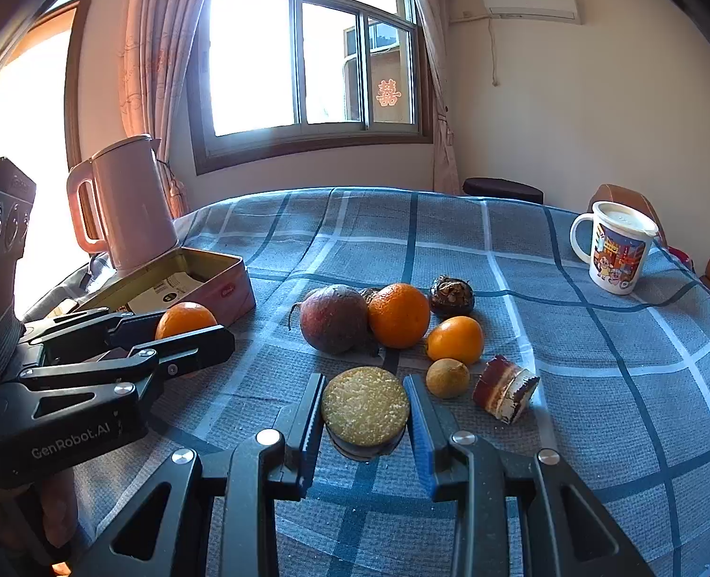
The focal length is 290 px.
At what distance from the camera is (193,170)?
1.013m

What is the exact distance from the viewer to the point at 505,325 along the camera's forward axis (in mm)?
223

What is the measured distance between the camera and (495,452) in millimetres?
65

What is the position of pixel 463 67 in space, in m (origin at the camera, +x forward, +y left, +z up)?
(1.853, -0.912, 1.943)

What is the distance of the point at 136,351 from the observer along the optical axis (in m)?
0.095

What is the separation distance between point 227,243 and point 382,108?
6.294 ft

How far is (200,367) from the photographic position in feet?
0.376

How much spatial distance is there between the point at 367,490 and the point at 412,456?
0.031 m

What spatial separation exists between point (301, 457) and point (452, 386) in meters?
0.115

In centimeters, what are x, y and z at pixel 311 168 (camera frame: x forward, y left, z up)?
(145.1, 23.6, 64.4)

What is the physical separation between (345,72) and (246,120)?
30.40 inches

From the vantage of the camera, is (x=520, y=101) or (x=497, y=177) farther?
(x=497, y=177)

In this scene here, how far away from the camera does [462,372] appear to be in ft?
0.530

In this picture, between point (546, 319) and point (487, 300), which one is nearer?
point (546, 319)

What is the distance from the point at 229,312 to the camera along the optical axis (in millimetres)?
249

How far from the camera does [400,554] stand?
0.088 meters

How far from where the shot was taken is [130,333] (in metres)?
0.123

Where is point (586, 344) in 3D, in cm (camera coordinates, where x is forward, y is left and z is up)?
(19.2, -20.5, -4.6)

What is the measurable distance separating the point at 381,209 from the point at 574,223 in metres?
0.277

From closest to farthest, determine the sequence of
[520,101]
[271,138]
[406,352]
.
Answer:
[406,352] → [271,138] → [520,101]

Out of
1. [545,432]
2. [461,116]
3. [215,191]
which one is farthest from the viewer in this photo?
[461,116]

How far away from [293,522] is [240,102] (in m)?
1.532

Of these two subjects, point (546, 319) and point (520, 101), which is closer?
point (546, 319)
